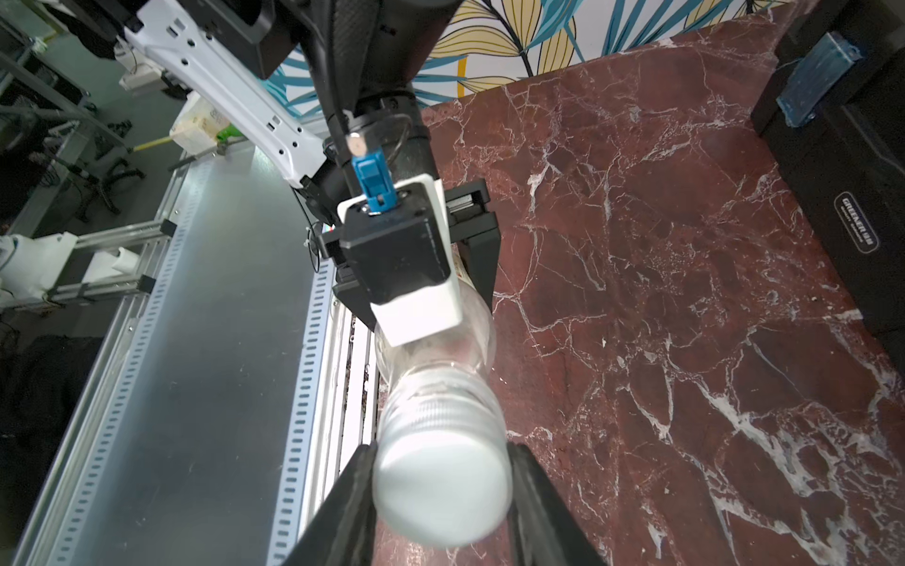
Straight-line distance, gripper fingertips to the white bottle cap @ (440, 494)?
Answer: around 1.5 centimeters
